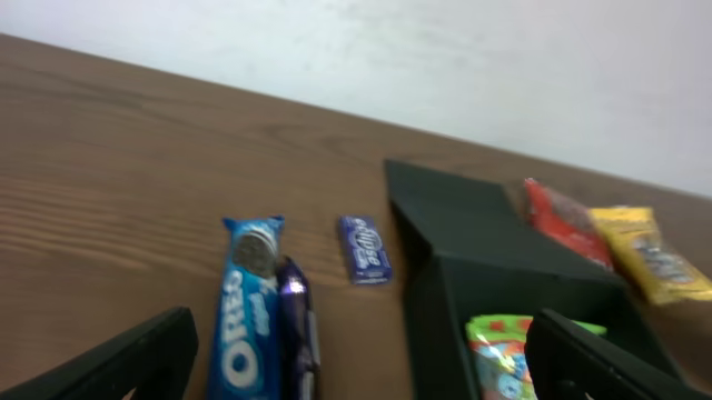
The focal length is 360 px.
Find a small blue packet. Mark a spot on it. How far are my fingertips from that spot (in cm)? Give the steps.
Where the fingertips would meet: pixel (355, 328), depth: about 9.5 cm
Small blue packet: pixel (364, 251), depth: about 35.8 cm
Forward = object depth - fingertip depth = 35.8 - 9.5 = 26.3 cm
Right of the fingertips: about 0.6 cm
Down from the fingertips: about 1.7 cm
Total distance = sqrt(forward^2 + right^2 + down^2) = sqrt(26.3^2 + 0.6^2 + 1.7^2) = 26.4 cm
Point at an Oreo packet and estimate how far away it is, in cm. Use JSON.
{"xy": [243, 379], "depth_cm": 23.2}
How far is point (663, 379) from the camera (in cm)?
6.0
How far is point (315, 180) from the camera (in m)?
0.453
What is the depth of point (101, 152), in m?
0.388
